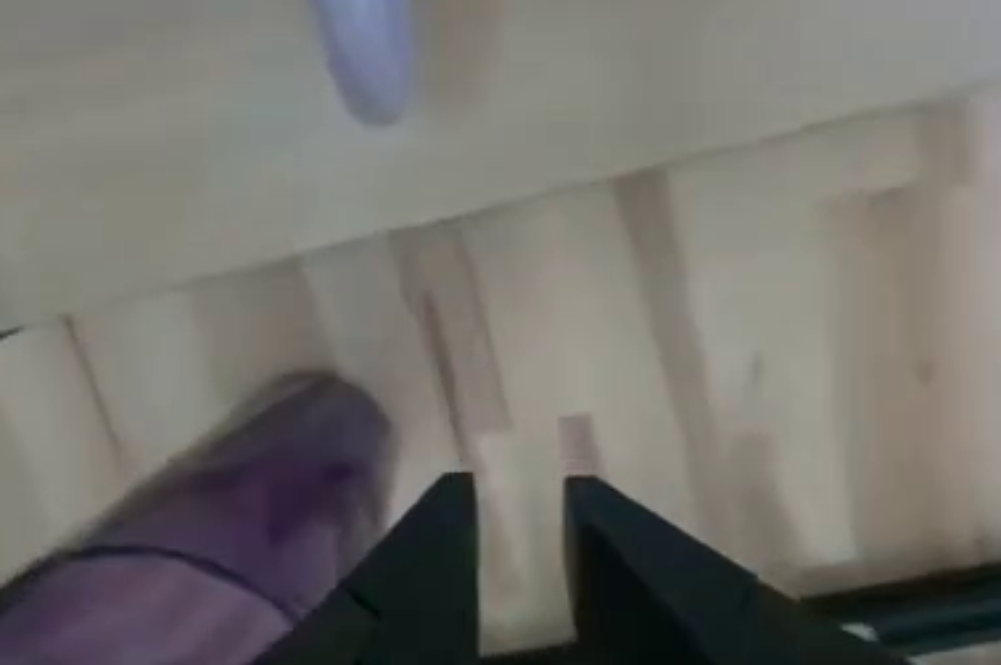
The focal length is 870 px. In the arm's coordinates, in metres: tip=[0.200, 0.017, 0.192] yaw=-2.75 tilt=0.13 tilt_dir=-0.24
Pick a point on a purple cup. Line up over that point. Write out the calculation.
Purple cup: pixel (212, 550)
Spot straight below the gripper: (548, 261)
Error right in the picture ≈ -0.066 m
Error up in the picture ≈ -0.036 m
Picture right, in the arm's axes = (cos(yaw), sin(yaw)) = (cos(-2.75), sin(-2.75)) = (-0.924, -0.382)
Picture up, in the arm's axes = (-sin(yaw), cos(yaw)) = (0.382, -0.924)
Move = error right × picture right + error up × picture up = -0.066 × (-0.924, -0.382) + (-0.036) × (0.382, -0.924) = (0.047, 0.058) m
Target = tip + move = (0.200, 0.017) + (0.047, 0.058) = (0.247, 0.075) m
Length of the move = √(0.047² + 0.058²) = 0.075 m
Already lined up (within 0.02 m)? 0.075 ≥ 0.02, so no
